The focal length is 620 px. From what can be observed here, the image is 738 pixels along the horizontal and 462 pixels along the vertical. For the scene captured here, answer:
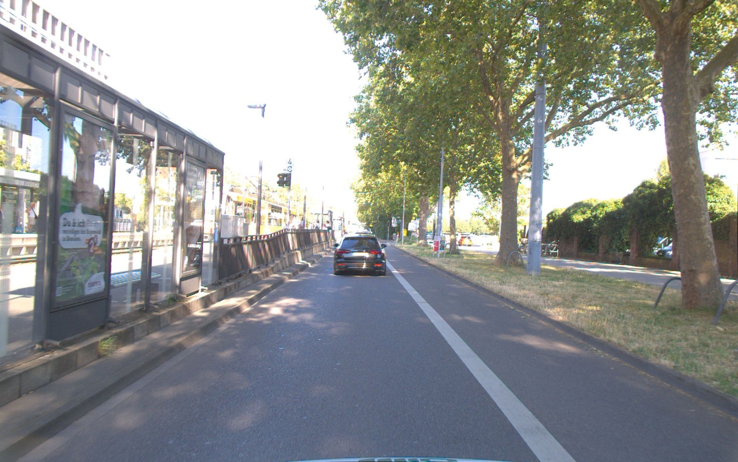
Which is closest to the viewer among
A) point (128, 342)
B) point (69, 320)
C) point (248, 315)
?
point (69, 320)

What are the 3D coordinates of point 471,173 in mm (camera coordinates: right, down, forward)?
(6158, -3263, 39795)

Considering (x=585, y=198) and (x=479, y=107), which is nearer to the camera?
(x=479, y=107)

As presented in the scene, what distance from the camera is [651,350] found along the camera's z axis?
24.0 ft

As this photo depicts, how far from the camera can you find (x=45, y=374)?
534 cm

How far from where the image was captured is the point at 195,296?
10.4 metres

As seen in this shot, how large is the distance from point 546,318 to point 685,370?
4.56 meters

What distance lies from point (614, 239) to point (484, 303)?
28672 mm

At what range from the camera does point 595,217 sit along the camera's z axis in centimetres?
3976

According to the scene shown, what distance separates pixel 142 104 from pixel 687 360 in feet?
23.4

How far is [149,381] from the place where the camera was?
6021 millimetres

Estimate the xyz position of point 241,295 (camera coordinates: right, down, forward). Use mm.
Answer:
(-2745, 1337, 12713)

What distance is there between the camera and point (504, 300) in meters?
14.1

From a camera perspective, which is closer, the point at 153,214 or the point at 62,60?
the point at 62,60

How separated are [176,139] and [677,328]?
26.7ft

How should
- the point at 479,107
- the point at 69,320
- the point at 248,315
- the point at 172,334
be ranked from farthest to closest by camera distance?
the point at 479,107 > the point at 248,315 > the point at 172,334 > the point at 69,320

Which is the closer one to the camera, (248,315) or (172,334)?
(172,334)

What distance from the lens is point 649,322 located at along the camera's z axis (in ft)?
32.1

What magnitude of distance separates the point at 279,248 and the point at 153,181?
13244 millimetres

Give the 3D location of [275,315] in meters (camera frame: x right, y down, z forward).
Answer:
(-1.78, 1.49, 11.05)

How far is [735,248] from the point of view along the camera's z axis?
83.3ft

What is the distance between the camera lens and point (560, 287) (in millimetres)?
16854

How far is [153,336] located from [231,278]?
6.35 metres
